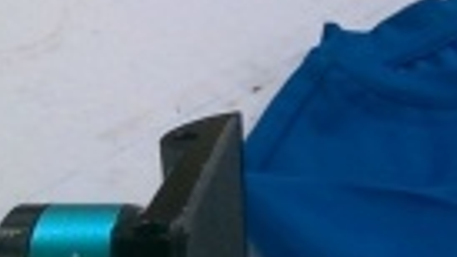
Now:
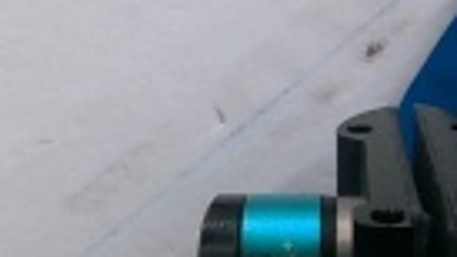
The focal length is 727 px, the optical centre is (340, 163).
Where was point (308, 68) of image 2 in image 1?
[223, 93]
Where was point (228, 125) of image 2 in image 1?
[181, 112]
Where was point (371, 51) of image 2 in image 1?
[255, 89]
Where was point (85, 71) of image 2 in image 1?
[107, 86]
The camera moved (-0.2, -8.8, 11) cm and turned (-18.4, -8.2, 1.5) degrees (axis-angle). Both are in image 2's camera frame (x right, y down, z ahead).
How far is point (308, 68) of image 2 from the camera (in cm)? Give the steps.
Match in image 1: (223, 93)
Lens distortion: small
Without the rotation = (223, 93) rotated by (18.4, 8.2, -1.5) degrees = (318, -155)
Parallax in y = -155 - 68 = -223 px
Pixels from centre = -155 - 163 = -318 px
Depth = (focal length * move down - pixels from centre * move ahead) / parallax = (727 * (-8.8) - (-318) * 11) / (-223) = (-6397.6 - (-3498)) / (-223) = -2899.6 / (-223) = 13.0 cm
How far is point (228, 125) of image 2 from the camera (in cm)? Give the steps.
Match in image 1: (181, 112)
Lens distortion: small
Without the rotation = (181, 112) rotated by (18.4, 8.2, -1.5) degrees = (276, -130)
Parallax in y = -130 - 125 = -255 px
Pixels from centre = -130 - 163 = -293 px
Depth = (focal length * move down - pixels from centre * move ahead) / parallax = (727 * (-8.8) - (-293) * 11) / (-255) = (-6397.6 - (-3223)) / (-255) = -3174.6 / (-255) = 12.4 cm
